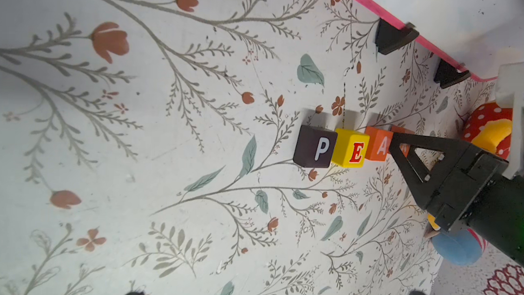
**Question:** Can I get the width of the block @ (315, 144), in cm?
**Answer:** around 3.1 cm

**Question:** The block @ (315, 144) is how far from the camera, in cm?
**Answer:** around 20.9 cm

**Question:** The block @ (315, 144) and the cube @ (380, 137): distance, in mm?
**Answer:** around 85 mm

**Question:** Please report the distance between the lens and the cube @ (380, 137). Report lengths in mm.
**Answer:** around 259 mm

